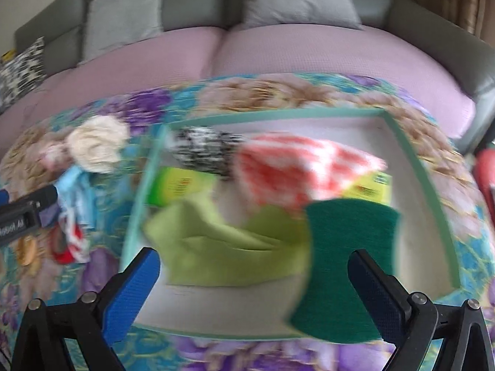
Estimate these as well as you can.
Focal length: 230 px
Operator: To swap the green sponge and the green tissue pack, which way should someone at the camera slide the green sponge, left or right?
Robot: left
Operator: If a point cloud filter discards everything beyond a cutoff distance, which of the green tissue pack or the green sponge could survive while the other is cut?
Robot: the green sponge
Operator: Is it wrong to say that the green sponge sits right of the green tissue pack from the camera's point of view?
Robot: no
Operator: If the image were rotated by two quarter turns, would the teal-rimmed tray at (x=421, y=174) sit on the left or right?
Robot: left
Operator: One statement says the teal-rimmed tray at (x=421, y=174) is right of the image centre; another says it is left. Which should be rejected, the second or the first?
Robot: the second
